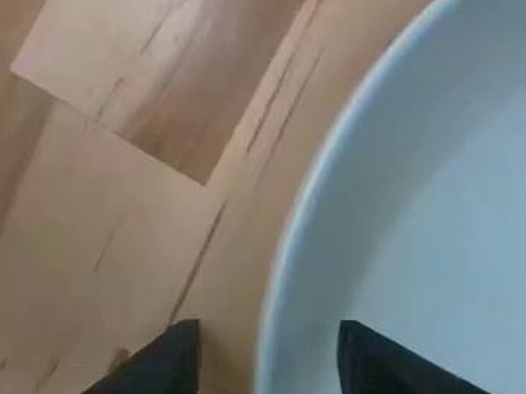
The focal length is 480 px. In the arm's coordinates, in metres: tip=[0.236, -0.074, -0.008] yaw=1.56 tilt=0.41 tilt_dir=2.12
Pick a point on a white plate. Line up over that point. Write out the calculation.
White plate: at (491, 235)
Spot straight below the gripper: (275, 342)
Offset right in the picture ≈ 0.053 m
Offset up in the picture ≈ 0.023 m
Picture right, in the arm's axes = (cos(yaw), sin(yaw)) = (cos(1.56), sin(1.56)) = (0.011, 1.000)
Picture up, in the arm's axes = (-sin(yaw), cos(yaw)) = (-1.000, 0.011)
Move = offset right × picture right + offset up × picture up = 0.053 × (0.011, 1.000) + 0.023 × (-1.000, 0.011) = (-0.022, 0.053) m
New position = tip + move = (0.236, -0.074) + (-0.022, 0.053) = (0.214, -0.021) m
Length of the move = √((-0.022)² + 0.053²) = 0.057 m
Lined up before moving (within 0.02 m)? 0.057 ≥ 0.02, so no
